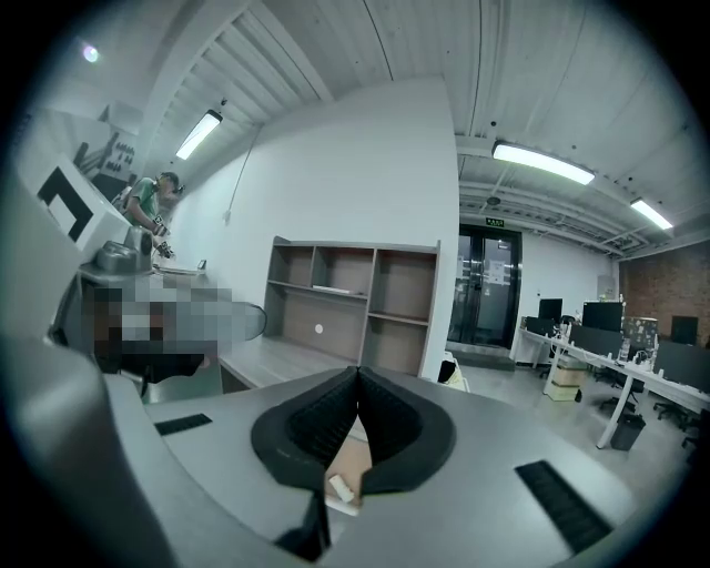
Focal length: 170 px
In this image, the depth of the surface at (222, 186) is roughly 147.3 centimeters.
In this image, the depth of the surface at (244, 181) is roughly 129.3 centimeters.
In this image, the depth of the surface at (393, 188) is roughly 79.8 centimeters.
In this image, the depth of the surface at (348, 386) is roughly 9.1 centimeters.
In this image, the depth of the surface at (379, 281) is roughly 79.2 centimeters.
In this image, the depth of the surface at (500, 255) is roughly 279.0 centimeters.
